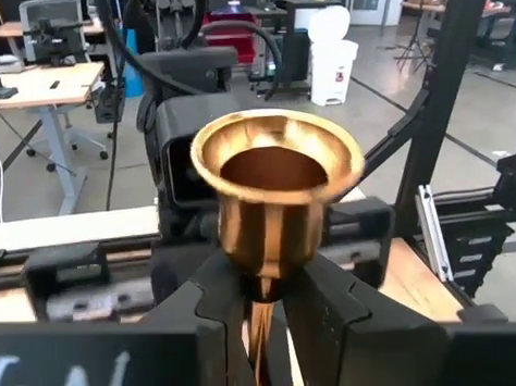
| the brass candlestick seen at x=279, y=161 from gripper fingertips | 0.03 m |
